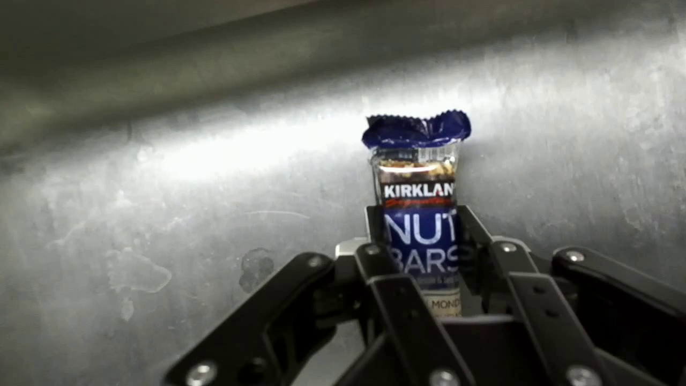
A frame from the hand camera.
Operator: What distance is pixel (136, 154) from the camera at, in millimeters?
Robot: It's roughly 200 mm from the lens.
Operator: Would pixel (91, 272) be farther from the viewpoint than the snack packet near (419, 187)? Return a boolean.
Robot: True
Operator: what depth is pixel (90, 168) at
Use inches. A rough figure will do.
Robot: Close to 8 in.
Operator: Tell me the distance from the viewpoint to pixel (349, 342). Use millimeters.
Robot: About 195 mm from the camera.
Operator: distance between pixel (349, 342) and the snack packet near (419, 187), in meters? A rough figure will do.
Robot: 0.09 m
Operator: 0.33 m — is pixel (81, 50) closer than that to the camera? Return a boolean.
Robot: True
